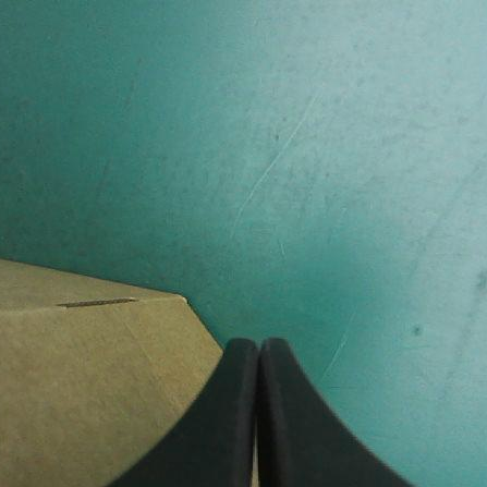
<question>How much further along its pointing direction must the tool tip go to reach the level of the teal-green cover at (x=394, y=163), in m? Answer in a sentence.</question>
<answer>Projected onto the approach axis, the distance from the fingertips to the teal-green cover at (x=394, y=163) comes to 0.151 m.</answer>
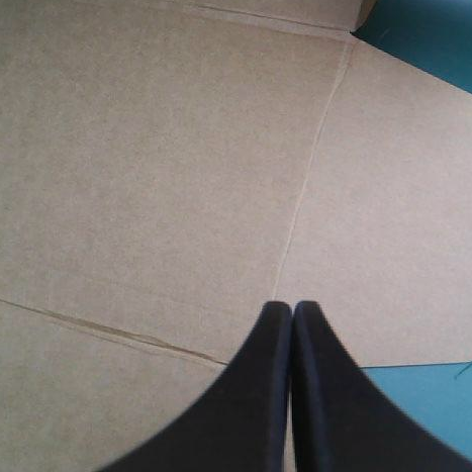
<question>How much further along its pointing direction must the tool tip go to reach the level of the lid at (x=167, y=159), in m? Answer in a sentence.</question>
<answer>Projected onto the approach axis, the distance from the fingertips to the lid at (x=167, y=159) comes to 0.152 m.</answer>
